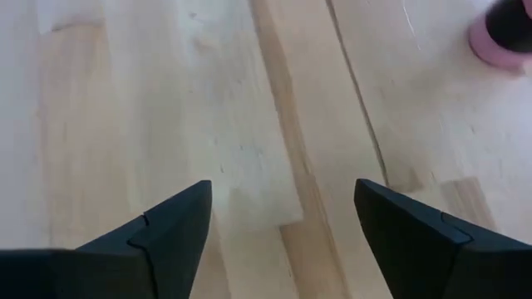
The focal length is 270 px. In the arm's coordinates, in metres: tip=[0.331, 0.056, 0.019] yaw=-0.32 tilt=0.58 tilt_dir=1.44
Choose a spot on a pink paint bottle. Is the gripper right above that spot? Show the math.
Pink paint bottle: at (501, 29)
Spot straight below the gripper: (292, 195)
Gap right in the picture ≈ 0.100 m
Gap up in the picture ≈ 0.076 m
Picture right, in the arm's axes = (cos(yaw), sin(yaw)) = (cos(-0.32), sin(-0.32)) = (0.949, -0.315)
Picture up, in the arm's axes = (-sin(yaw), cos(yaw)) = (0.315, 0.949)
Move = gap right × picture right + gap up × picture up = 0.100 × (0.949, -0.315) + 0.076 × (0.315, 0.949) = (0.119, 0.041) m
Goal = tip + move = (0.331, 0.056) + (0.119, 0.041) = (0.450, 0.097) m
Distance to move = √(0.119² + 0.041²) = 0.126 m
Lined up (within 0.02 m)? 0.126 ≥ 0.02, so no
